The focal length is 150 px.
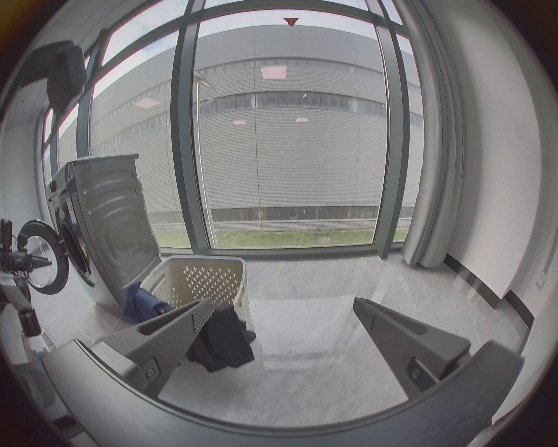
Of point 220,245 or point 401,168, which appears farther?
point 220,245

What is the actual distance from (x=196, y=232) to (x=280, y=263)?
0.666 metres

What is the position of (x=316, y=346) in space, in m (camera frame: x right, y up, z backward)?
(0.163, -0.534, -0.529)

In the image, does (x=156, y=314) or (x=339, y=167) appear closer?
(x=156, y=314)

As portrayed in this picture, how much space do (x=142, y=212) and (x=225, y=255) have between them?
67.1cm

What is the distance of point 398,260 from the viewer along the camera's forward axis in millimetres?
1036

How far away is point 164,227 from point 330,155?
1.490 metres

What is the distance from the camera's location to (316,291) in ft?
2.782

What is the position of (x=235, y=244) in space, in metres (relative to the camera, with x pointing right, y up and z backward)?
(-0.360, -0.180, -1.232)

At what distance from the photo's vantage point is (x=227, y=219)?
115.1 cm

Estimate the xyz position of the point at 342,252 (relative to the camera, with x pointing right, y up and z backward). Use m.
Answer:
(0.515, -0.237, -1.157)

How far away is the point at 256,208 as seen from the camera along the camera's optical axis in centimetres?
111.7

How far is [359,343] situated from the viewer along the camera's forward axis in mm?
511

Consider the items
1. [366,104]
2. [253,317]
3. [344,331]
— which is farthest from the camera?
[366,104]

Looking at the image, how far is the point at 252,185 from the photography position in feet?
3.446

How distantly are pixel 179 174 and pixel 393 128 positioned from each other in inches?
59.29

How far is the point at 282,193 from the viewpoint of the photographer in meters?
1.073

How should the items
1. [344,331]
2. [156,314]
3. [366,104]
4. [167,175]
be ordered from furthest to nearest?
[167,175], [366,104], [344,331], [156,314]

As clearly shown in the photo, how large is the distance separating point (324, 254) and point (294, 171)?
2.214 feet

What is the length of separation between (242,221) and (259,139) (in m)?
0.614

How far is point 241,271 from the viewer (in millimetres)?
568

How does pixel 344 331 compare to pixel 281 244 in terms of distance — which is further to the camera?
pixel 281 244

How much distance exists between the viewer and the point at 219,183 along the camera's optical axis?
1044 millimetres
